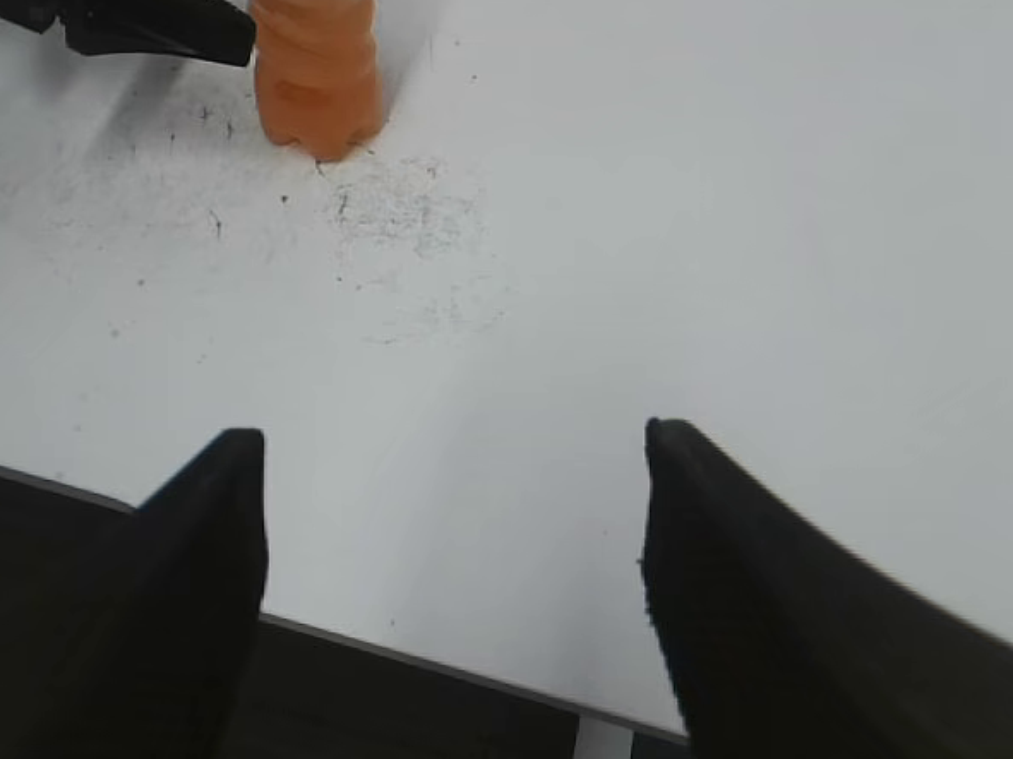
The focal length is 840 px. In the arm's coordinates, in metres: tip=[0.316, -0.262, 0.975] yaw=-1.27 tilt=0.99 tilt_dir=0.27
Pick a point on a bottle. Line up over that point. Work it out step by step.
Bottle: pixel (312, 59)
Going straight down, the gripper lands at: (419, 704)
Offset right in the picture ~ -0.050 m
Offset up in the picture ~ 0.234 m
Picture right, in the arm's axes = (cos(yaw), sin(yaw)) = (cos(-1.27), sin(-1.27)) = (0.296, -0.955)
Picture up, in the arm's axes = (-sin(yaw), cos(yaw)) = (0.955, 0.296)
Move = offset right * picture right + offset up * picture up = -0.050 * (0.296, -0.955) + 0.234 * (0.955, 0.296) = (0.209, 0.117) m
Target = tip + move = (0.316, -0.262) + (0.209, 0.117) = (0.525, -0.145) m
Distance to move = sqrt(0.209**2 + 0.117**2) = 0.240 m
Already lined up (within 0.02 m)? 0.240 >= 0.02, so no
